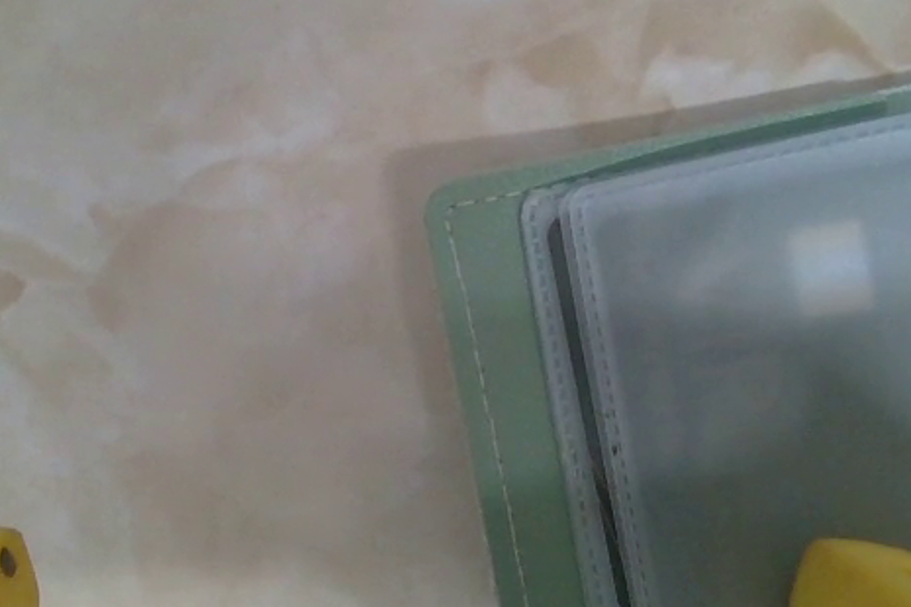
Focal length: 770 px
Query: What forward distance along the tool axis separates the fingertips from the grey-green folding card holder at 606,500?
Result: 8 millimeters or so.
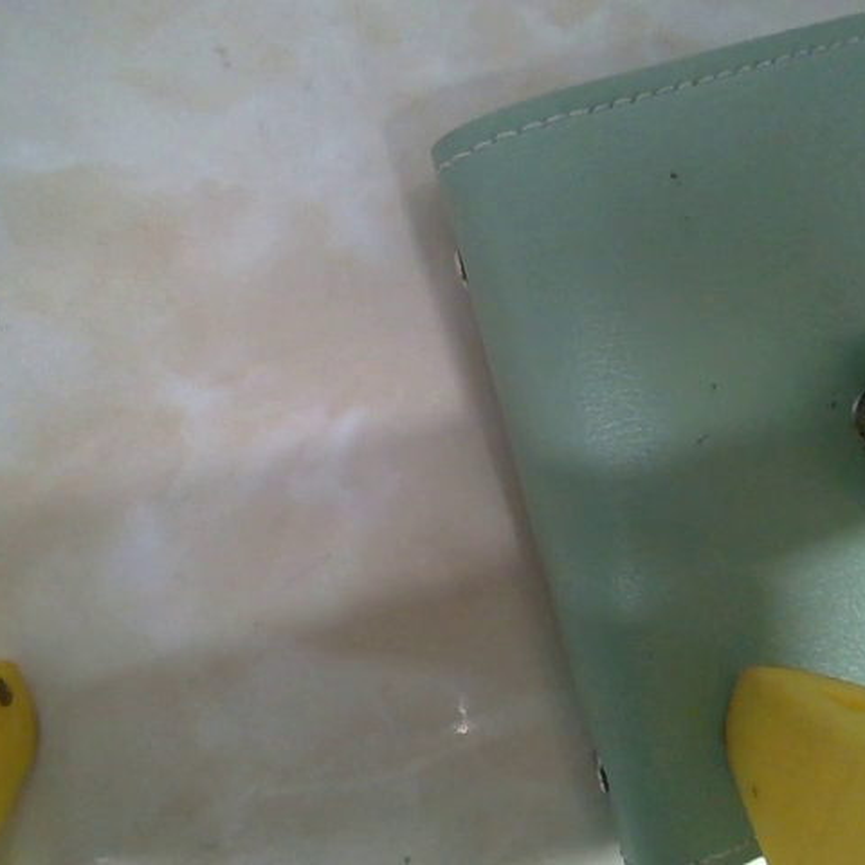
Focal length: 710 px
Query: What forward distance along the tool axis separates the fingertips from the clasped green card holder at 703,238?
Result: 21 millimeters or so.
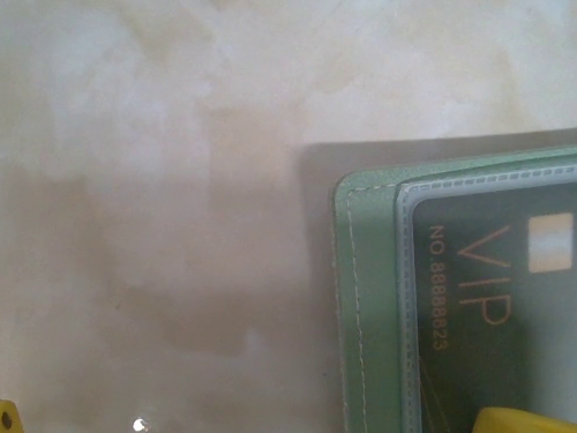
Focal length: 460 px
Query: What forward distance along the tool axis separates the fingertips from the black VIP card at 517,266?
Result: 9 millimeters or so.
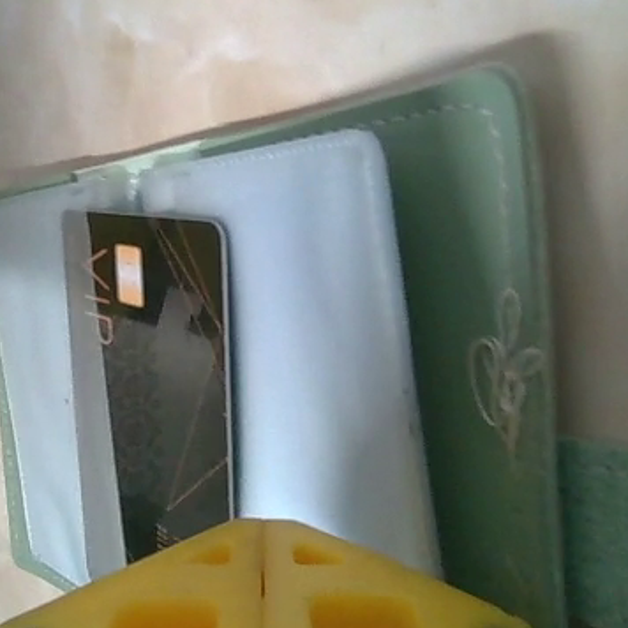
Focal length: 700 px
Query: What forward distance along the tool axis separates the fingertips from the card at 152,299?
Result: 42 millimeters or so.
